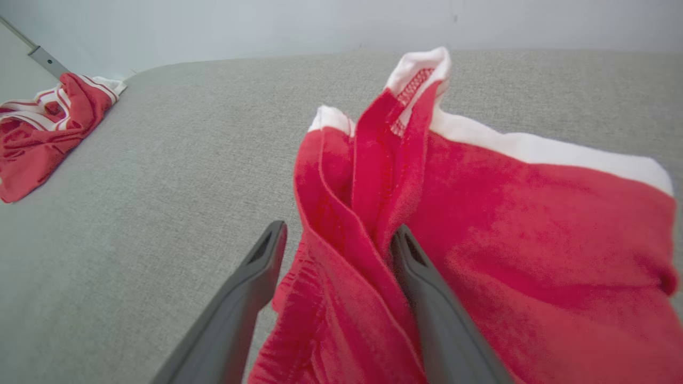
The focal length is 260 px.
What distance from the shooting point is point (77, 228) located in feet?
0.735

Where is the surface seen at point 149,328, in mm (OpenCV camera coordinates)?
(-115, 84, 157)

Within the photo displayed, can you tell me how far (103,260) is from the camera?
19.5 centimetres

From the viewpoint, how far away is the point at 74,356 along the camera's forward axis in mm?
164

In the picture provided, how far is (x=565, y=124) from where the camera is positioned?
16.5cm

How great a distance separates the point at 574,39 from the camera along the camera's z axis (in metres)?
0.371

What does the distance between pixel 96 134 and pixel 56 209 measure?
10.8 cm

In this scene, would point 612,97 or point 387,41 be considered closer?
point 612,97

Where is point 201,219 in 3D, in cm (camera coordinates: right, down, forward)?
(-9.8, 2.0, 18.7)

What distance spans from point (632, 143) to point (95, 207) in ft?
1.322

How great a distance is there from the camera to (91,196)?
0.242 metres

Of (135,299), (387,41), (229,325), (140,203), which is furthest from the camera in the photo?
(387,41)

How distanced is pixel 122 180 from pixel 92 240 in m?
0.059

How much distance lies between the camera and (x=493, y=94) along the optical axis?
0.636 ft

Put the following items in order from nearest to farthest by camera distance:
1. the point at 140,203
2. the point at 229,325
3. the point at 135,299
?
1. the point at 229,325
2. the point at 135,299
3. the point at 140,203

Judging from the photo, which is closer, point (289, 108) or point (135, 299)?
point (135, 299)

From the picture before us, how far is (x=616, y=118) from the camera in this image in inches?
6.29

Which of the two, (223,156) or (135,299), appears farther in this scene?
(223,156)

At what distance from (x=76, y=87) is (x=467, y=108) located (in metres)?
0.428

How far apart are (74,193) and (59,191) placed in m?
0.034

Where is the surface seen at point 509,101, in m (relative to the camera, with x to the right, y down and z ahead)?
(0.123, -0.065, 0.186)

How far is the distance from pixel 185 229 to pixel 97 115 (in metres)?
0.267

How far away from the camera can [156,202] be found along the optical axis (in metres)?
0.209
